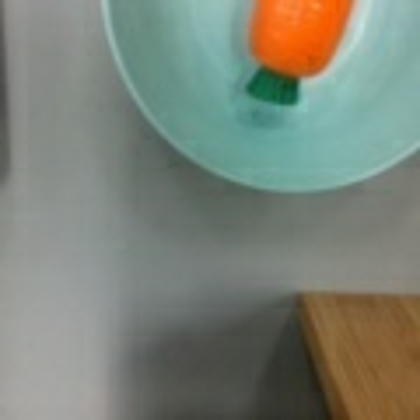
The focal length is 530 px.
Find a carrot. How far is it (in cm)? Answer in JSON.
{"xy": [299, 29], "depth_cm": 18.3}
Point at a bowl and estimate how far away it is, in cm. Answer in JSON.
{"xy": [201, 131], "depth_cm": 19.8}
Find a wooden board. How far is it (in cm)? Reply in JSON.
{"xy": [369, 351], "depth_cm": 21.8}
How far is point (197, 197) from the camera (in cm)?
24.1
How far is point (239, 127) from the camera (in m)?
0.216
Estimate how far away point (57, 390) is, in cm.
27.2
